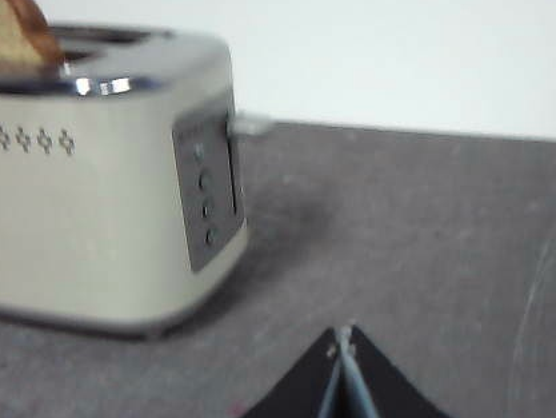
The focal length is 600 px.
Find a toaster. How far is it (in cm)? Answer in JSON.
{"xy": [79, 174], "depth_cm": 33.6}
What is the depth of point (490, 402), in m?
0.353
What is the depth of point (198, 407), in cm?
35.0
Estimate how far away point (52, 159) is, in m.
0.335
